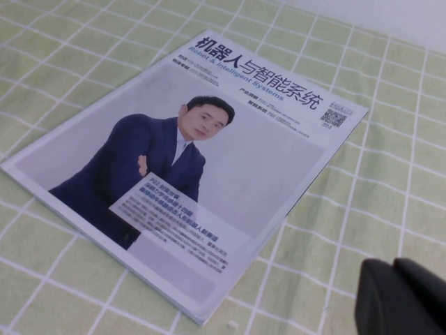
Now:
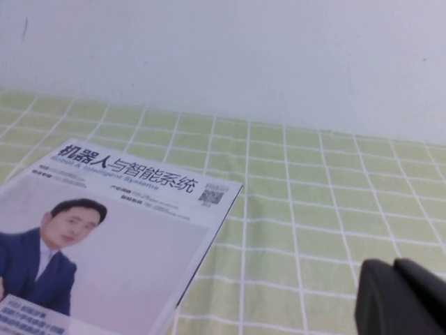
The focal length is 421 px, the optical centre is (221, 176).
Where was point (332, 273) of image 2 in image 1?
[438, 220]
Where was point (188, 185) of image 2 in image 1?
[313, 101]
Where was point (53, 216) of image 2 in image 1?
[188, 109]
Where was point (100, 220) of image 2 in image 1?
[228, 121]
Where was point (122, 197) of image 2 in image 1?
[249, 102]
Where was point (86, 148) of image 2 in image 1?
[221, 43]
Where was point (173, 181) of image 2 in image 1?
[298, 93]
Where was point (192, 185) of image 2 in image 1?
[317, 102]
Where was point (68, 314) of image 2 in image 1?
[196, 200]
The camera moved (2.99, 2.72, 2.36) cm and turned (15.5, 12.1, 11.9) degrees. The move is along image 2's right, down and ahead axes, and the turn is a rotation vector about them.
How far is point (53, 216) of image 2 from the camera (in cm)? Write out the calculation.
In image 1: (188, 109)
Lens distortion: small
Corrected for the turn = (188, 109) rotated by (-15.5, -12.1, -11.9) degrees = (94, 241)
Disparity in x = 94 - 53 = 41 px
Pixels from centre = 94 - 221 = -127 px
Depth = (focal length * move right - pixels from centre * move ahead) / disparity = (421 * 2.99 - (-127) * 2.36) / 41 = (1258.79 - (-299.72)) / 41 = 1558.51 / 41 = 38.0 cm
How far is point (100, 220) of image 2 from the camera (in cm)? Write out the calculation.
In image 1: (228, 121)
Lens distortion: small
Corrected for the turn = (228, 121) rotated by (-15.5, -12.1, -11.9) degrees = (138, 244)
Disparity in x = 138 - 100 = 38 px
Pixels from centre = 138 - 221 = -83 px
Depth = (focal length * move right - pixels from centre * move ahead) / disparity = (421 * 2.99 - (-83) * 2.36) / 38 = (1258.79 - (-195.88)) / 38 = 1454.67 / 38 = 38.3 cm
